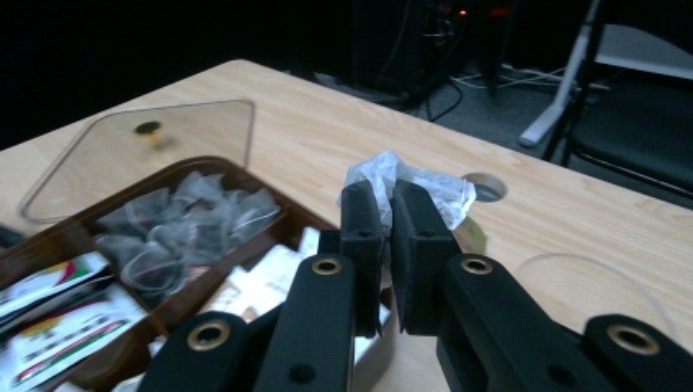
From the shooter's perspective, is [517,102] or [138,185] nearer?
[138,185]

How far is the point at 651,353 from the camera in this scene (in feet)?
0.176

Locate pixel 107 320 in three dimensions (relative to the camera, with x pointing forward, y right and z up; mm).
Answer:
(230, -156, -81)

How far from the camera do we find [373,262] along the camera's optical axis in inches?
3.16

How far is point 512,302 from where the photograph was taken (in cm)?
6.2

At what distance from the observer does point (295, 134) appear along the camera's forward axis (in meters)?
0.478

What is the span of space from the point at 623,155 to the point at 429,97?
46.33 inches

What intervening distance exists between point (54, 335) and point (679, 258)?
472 mm

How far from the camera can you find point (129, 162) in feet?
1.489

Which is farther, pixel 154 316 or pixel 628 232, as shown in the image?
pixel 628 232

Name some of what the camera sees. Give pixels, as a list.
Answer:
- crumpled tea bag packet (380,173)

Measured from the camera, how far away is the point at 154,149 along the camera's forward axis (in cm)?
47.5

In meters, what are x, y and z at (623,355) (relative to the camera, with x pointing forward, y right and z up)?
(0.053, 0.042, -0.024)

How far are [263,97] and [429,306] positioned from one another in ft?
1.786

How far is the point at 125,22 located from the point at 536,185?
3.735ft

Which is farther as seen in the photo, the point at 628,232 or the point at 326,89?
the point at 326,89

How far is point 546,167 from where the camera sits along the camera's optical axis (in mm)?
396

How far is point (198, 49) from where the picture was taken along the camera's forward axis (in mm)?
1207
